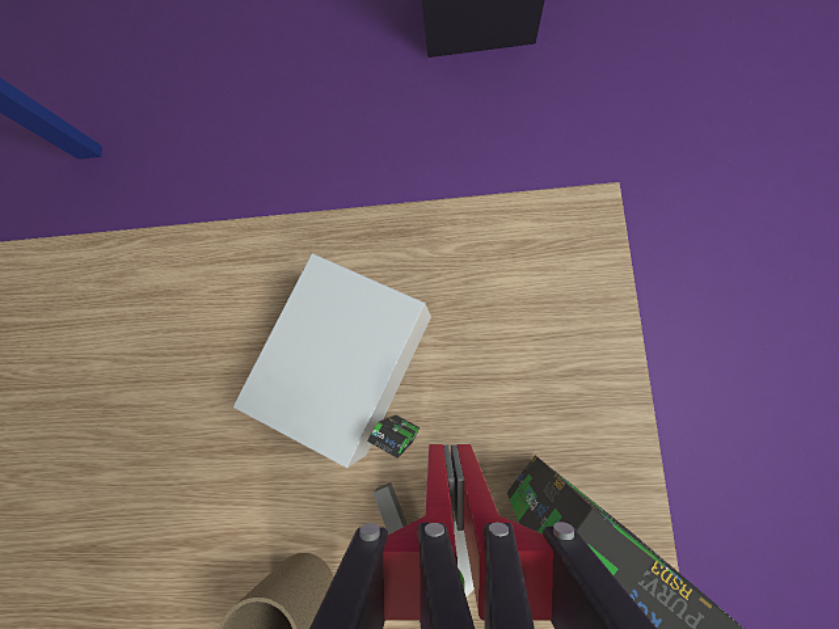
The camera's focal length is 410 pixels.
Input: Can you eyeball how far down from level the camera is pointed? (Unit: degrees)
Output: approximately 78°
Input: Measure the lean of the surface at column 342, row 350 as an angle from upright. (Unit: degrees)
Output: approximately 90°
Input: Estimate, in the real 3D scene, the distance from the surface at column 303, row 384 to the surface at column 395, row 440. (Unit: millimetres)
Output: approximately 107 mm
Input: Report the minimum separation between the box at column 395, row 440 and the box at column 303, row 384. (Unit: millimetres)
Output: approximately 10 mm
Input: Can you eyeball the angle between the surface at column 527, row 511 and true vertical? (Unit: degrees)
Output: approximately 0°
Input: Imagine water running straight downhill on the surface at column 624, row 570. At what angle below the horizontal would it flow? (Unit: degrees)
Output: approximately 0°
